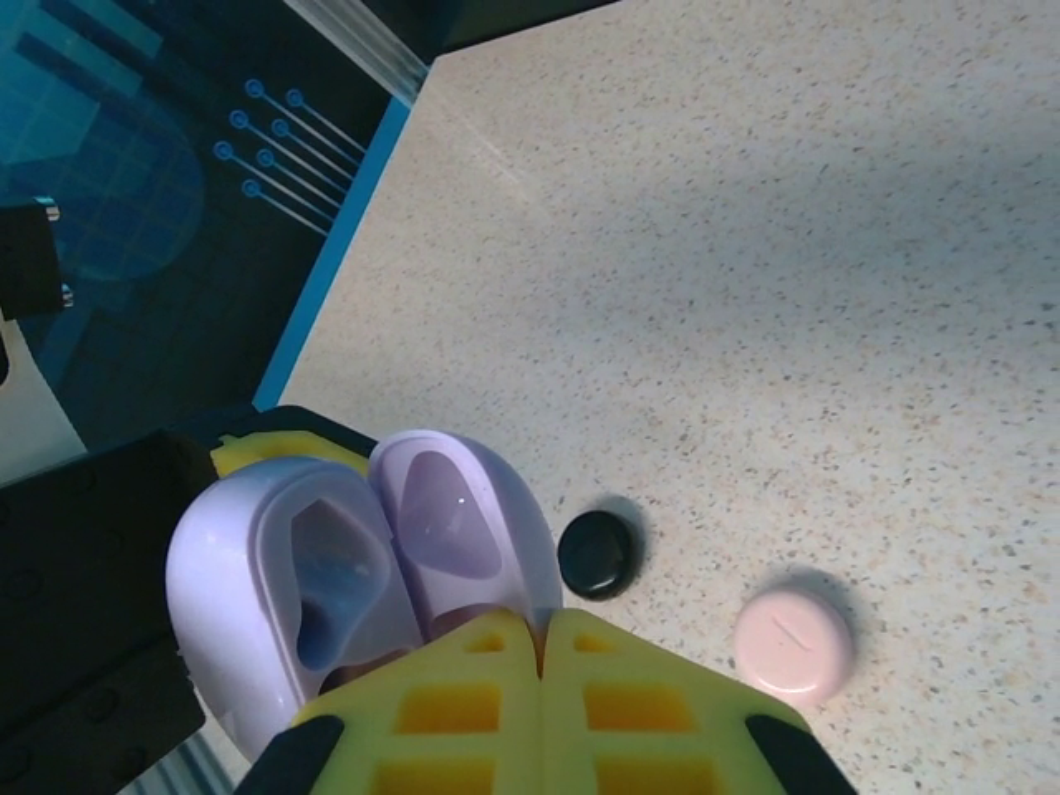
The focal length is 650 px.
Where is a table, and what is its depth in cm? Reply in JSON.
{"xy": [747, 247], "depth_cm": 37.7}
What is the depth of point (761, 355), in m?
0.348
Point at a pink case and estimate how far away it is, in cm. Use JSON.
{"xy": [795, 640], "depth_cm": 27.0}
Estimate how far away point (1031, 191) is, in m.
0.292
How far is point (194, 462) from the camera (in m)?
0.145
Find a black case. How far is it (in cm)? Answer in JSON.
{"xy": [597, 555], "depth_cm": 34.6}
